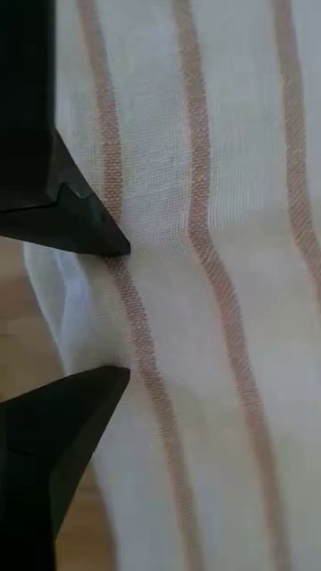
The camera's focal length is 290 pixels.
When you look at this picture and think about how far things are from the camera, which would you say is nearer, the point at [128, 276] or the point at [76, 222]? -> point at [76, 222]
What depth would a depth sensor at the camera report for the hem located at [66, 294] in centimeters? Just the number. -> 10.9
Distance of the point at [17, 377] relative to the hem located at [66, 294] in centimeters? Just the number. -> 3.8
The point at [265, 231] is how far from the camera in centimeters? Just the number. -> 9.8
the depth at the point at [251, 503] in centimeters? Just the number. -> 10.2
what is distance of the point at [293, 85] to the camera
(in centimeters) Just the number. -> 9.3
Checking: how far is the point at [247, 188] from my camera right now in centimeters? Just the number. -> 9.8
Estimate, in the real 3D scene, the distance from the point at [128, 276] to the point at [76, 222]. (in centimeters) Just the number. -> 4.0
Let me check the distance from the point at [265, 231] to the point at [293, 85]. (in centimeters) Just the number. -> 4.8
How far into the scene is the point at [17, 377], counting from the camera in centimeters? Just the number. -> 11.2
